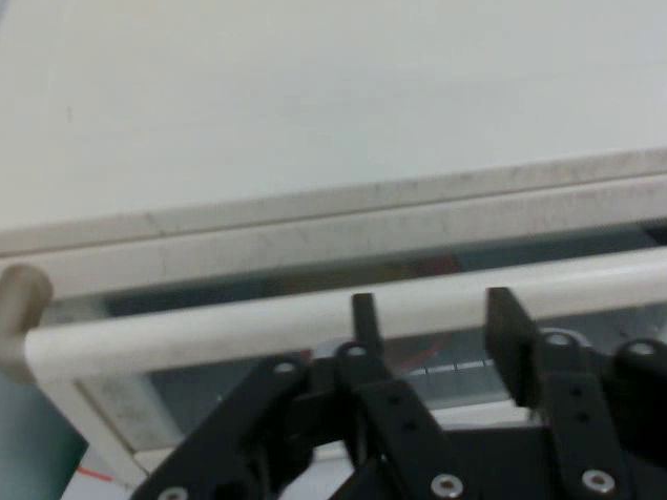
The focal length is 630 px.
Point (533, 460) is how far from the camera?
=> 10.8 centimeters
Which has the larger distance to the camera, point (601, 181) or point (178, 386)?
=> point (178, 386)
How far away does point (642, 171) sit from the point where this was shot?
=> 26.3 centimeters
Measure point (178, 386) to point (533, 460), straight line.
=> 30.9 centimeters
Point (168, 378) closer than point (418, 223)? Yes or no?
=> no
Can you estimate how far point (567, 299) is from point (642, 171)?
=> 6.3 centimeters
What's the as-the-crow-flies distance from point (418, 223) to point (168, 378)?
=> 19.3 centimeters
